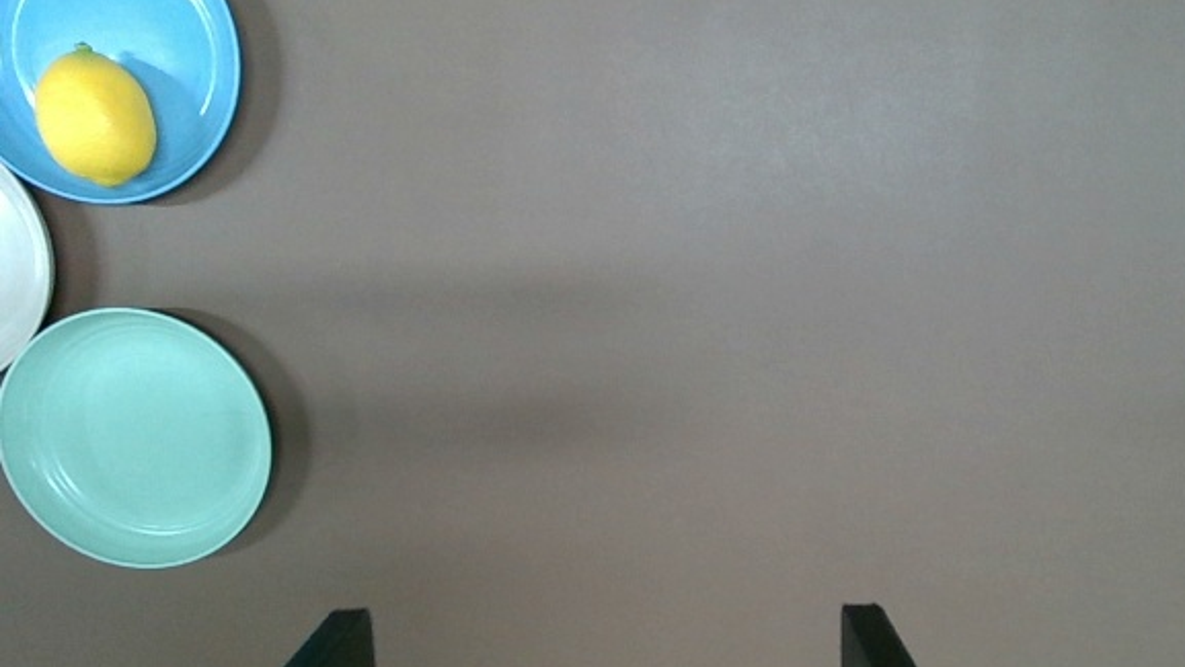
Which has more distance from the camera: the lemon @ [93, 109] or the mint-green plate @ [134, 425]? The mint-green plate.
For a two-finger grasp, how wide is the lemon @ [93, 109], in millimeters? 66mm.
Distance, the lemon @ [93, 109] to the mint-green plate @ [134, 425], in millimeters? 235mm.
